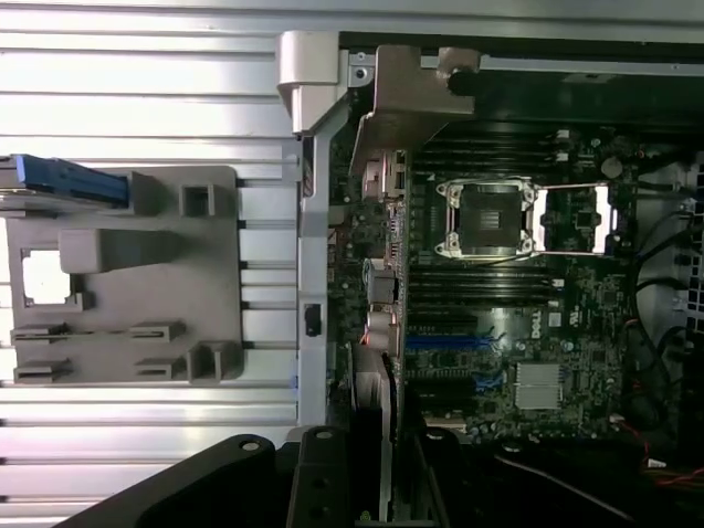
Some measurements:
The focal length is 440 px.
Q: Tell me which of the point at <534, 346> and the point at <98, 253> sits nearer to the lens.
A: The point at <98, 253> is the nearer one.
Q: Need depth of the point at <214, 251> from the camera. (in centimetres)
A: It's roughly 41.6 centimeters from the lens.
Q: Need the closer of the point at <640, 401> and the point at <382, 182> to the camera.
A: The nearer one is the point at <382, 182>.
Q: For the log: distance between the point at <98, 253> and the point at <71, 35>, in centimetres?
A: 26.8 centimeters
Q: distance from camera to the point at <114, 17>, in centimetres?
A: Maybe 40.8 centimeters.
